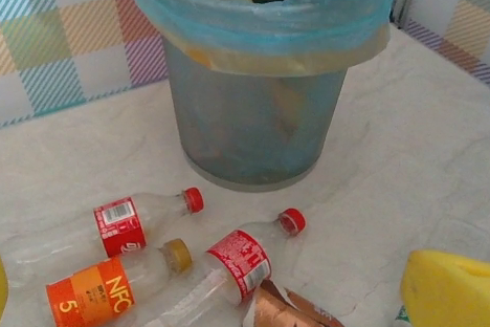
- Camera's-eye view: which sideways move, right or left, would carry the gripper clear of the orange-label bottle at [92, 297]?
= right
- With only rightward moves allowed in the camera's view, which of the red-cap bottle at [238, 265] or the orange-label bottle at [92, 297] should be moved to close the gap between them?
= the orange-label bottle
